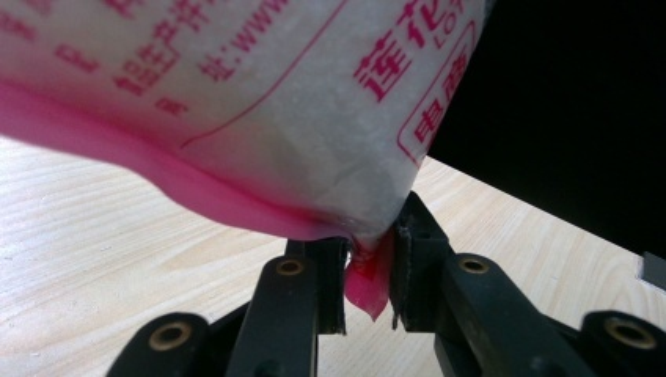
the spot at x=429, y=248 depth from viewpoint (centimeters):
7.5
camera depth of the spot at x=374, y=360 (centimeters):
14.5
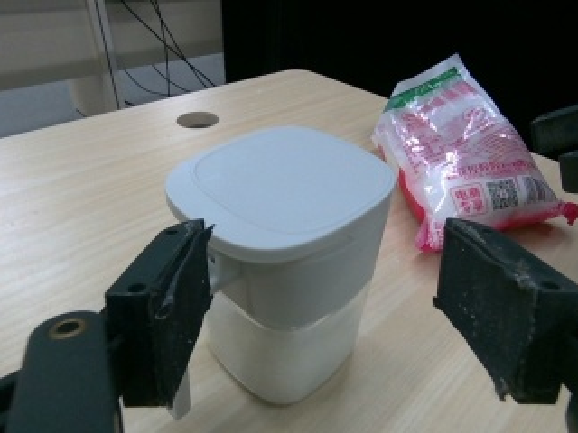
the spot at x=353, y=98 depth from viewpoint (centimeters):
55.8
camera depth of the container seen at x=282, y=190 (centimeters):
15.2
